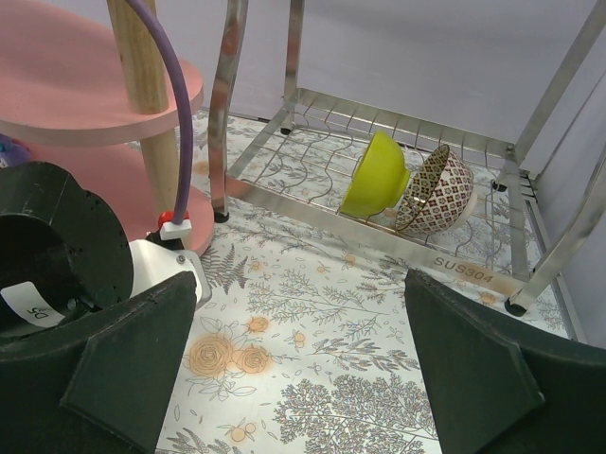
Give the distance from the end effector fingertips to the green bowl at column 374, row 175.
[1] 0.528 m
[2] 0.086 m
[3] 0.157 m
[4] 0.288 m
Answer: 4
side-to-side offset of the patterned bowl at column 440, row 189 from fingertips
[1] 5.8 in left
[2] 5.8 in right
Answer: 2
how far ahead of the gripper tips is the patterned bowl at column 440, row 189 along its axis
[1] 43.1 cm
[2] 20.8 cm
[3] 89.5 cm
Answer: 2
